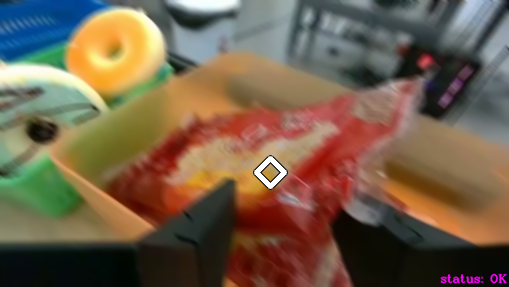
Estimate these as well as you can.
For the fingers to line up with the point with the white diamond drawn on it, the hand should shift 0.004 metres to the left.
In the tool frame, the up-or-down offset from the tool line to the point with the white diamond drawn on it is 0.007 metres up.
